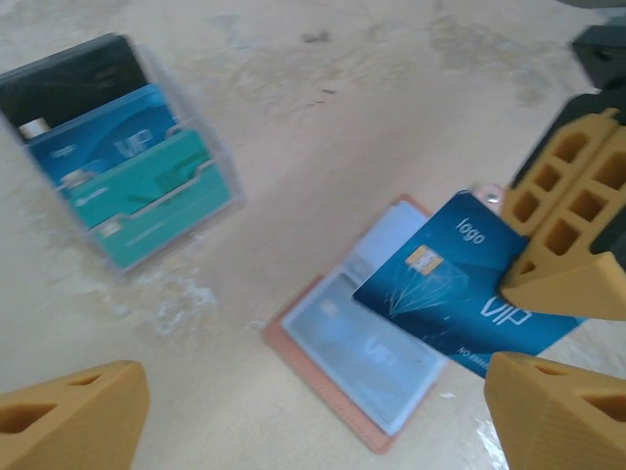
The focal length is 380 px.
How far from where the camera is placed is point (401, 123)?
0.348m

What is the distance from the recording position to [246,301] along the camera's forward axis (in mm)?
260

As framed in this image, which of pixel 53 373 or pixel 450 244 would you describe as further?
pixel 53 373

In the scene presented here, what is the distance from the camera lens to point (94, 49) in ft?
0.786

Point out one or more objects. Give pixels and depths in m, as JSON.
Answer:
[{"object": "card", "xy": [450, 284], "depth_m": 0.135}]

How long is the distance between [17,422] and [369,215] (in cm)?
25.6

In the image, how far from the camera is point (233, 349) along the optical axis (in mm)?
245

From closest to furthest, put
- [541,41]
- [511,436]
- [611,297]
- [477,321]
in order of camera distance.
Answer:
1. [511,436]
2. [611,297]
3. [477,321]
4. [541,41]

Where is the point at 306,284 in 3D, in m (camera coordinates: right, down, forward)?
(-0.002, 0.037, 0.270)

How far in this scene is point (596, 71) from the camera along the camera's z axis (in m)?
0.140

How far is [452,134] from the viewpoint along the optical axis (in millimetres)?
349

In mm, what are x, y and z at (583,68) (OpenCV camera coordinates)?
(106, -63, 145)

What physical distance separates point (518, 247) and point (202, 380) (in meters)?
0.193

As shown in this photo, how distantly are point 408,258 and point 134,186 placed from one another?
186 millimetres

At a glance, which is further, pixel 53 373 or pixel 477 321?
pixel 53 373

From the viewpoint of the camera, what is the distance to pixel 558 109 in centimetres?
38.2

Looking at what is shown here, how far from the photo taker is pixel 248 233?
11.09 inches

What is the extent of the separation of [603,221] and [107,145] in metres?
0.257
